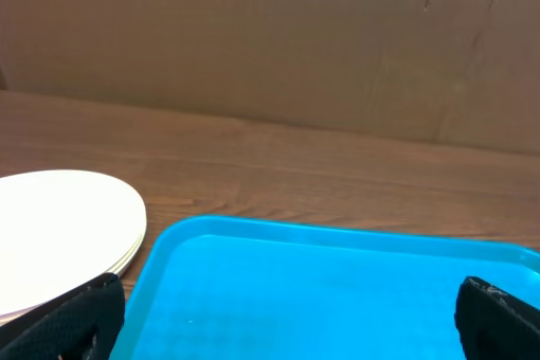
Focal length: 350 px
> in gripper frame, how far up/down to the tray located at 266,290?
0.150 m down
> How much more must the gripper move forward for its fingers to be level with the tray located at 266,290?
0.148 m
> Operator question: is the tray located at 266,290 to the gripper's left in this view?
Yes
